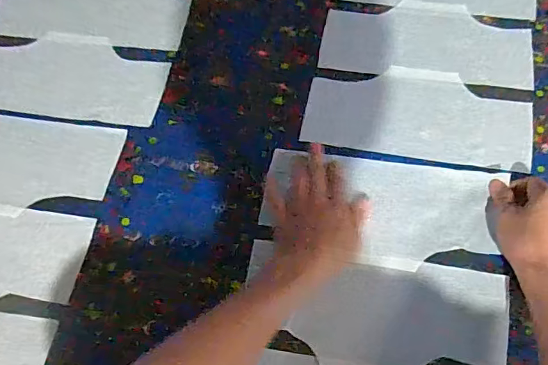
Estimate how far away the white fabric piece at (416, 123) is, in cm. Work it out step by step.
Edge pixels: (307, 100), (533, 136)
Real size ≈ 29.8 cm
Size in pixels = √((533 − 307)² + (136 − 100)²) = 229 px
Focal length ≈ 460 px
Distance from the camera = focal length × real size / size in pixels = 460 × 29.8 / 229 = 59.9 cm
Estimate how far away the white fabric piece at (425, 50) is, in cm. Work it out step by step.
Edge pixels: (323, 32), (531, 54)
Real size ≈ 29.5 cm
Size in pixels = √((531 − 323)² + (54 − 32)²) = 209 px
Distance from the camera = focal length × real size / size in pixels = 460 × 29.5 / 209 = 64.9 cm
